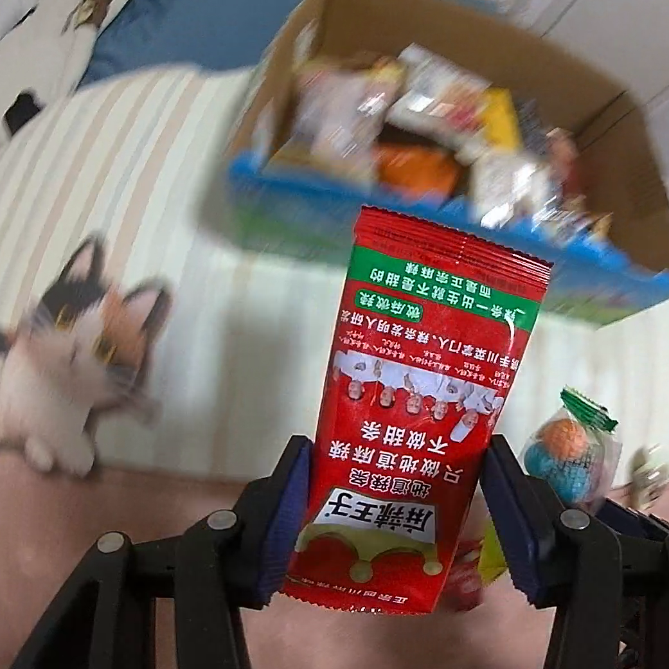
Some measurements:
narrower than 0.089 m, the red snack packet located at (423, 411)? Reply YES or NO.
YES

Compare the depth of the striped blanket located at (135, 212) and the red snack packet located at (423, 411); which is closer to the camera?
the red snack packet

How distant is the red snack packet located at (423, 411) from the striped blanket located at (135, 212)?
26.3 cm

